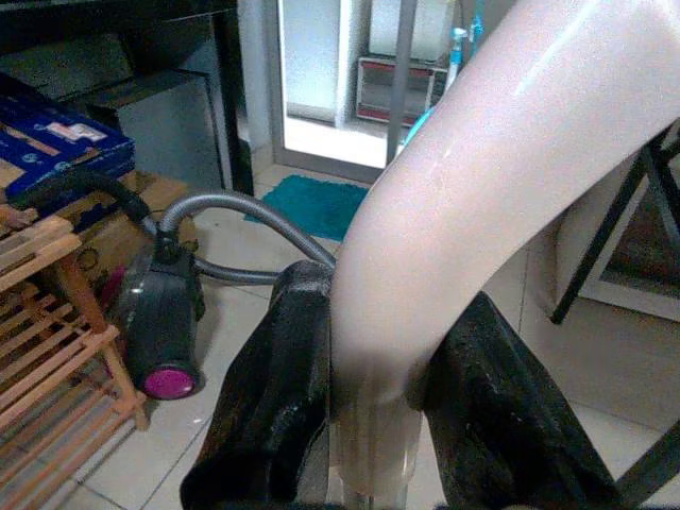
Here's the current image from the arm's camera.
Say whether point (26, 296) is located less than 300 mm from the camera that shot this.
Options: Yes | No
No
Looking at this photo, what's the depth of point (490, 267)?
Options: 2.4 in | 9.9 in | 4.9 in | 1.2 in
2.4 in
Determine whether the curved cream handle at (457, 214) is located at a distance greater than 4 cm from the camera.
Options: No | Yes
Yes
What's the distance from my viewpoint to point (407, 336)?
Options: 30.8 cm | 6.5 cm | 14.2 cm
6.5 cm
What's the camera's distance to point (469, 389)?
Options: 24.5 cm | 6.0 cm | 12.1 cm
6.0 cm
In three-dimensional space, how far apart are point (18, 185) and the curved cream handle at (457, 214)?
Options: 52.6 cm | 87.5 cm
87.5 cm
